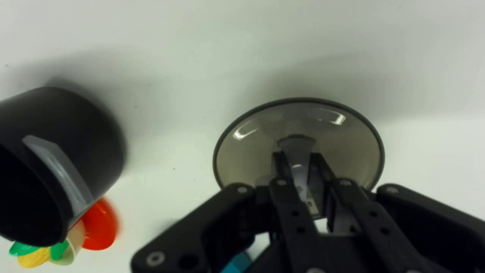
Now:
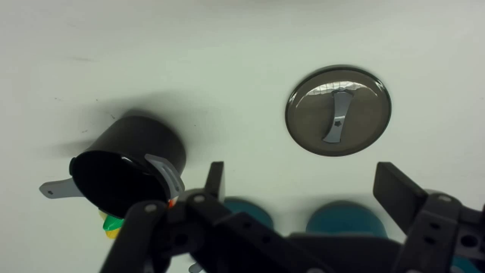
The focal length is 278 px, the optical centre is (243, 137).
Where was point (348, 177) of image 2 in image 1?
hidden
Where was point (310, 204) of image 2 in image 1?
hidden
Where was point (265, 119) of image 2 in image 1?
[234, 99]
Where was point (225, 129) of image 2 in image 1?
[177, 113]
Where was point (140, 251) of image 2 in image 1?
on the gripper
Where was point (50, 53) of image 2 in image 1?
out of view
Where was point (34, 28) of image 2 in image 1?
out of view
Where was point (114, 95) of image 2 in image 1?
[28, 58]
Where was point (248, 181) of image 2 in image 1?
hidden
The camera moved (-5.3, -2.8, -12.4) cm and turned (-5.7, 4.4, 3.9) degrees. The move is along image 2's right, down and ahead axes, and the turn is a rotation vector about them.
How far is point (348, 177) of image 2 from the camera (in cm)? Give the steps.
Same point in image 1: hidden, so can't triangulate
Depth by eye ≈ 36.4 cm
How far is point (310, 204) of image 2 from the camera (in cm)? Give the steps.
Same point in image 1: hidden, so can't triangulate
Depth by eye ≈ 40.0 cm
